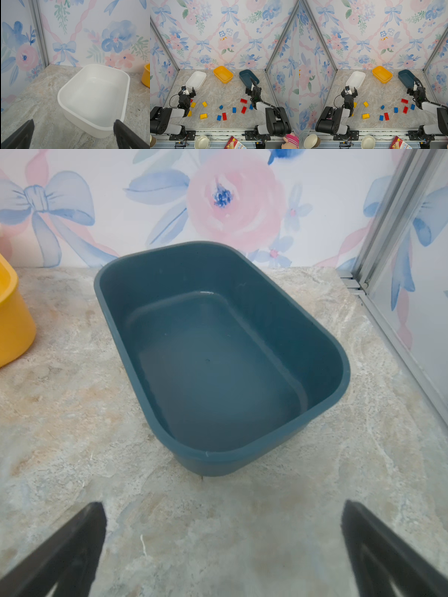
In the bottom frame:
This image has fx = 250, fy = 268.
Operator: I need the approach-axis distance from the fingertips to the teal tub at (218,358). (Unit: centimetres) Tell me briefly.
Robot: 19 cm in the pointing direction.
